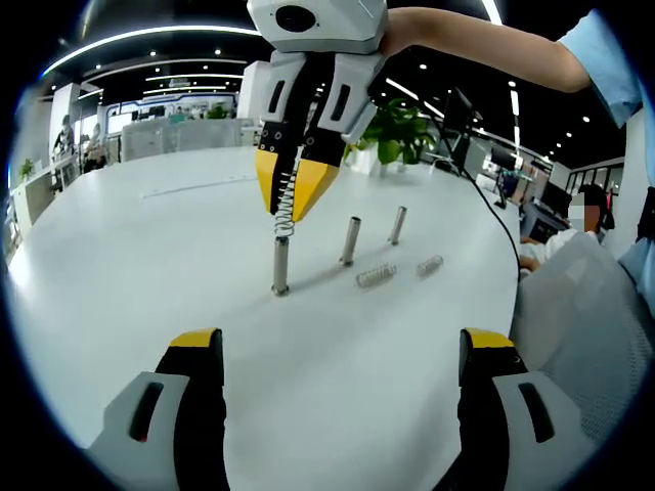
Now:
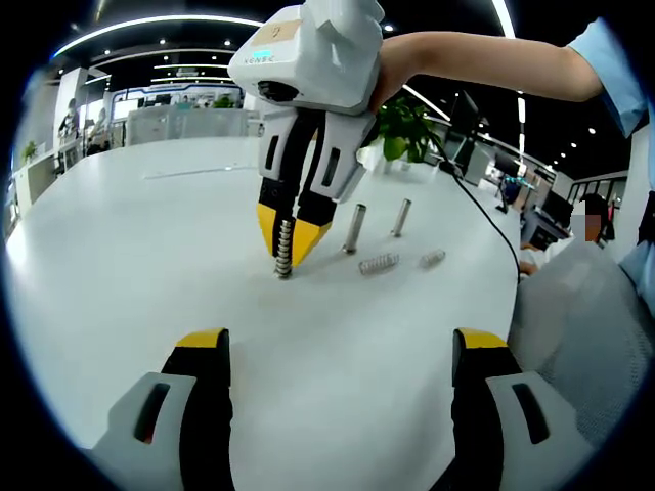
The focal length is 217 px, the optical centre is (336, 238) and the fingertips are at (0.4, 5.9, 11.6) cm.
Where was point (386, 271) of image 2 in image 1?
[383, 281]
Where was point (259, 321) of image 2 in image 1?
[259, 337]
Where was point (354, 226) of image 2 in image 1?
[349, 240]
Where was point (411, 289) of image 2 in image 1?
[410, 297]
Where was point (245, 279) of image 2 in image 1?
[243, 296]
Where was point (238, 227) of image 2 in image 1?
[237, 244]
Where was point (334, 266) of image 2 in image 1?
[331, 280]
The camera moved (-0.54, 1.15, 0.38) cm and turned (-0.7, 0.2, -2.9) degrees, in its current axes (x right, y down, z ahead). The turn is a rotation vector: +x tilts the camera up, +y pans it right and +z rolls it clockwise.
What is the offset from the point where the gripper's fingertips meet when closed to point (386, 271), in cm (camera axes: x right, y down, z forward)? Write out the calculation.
Same point in image 1: (383, 281)
Lens distortion: small
With the camera's turn undone = (383, 281) rotated by (0.7, -0.2, 2.9) degrees = (380, 281)
Parallax in y = 281 − 271 = 10 px
Pixels from centre = 281 − 238 = 43 px
Depth = (focal length × move down − pixels from centre × move ahead) ÷ parallax = (217 × 1.15 − 43 × 0.38) ÷ 10 = (249.55 − 16.34) ÷ 10 = 233.21 ÷ 10 = 23.3 cm
Right of the camera = (x − centre x) × depth ÷ focal length = (386 − 336) × 23.3 ÷ 217 = 5.4 cm
Down from the camera = (y − centre y) × depth ÷ focal length = (271 − 238) × 23.3 ÷ 217 = 3.5 cm
From the fingertips = (right, down, depth) − fingertips = (5.4, 3.5, 23.3) − (0.4, 5.9, 11.6) = (5.0, -2.4, 11.7) cm
Between the fingers? no
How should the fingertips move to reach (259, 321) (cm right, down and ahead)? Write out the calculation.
Same point in image 1: (259, 337)
Lens distortion: too large to triangulate
Estimated depth ≈ 14.7 cm
Right of the camera ≈ -5.8 cm
Down from the camera ≈ 6.2 cm
From the fingertips = (right, down, depth) − fingertips = (-5.8, 6.2, 14.7) − (0.4, 5.9, 11.6) = (-6.2, 0.3, 3.1) cm
Between the fingers? no
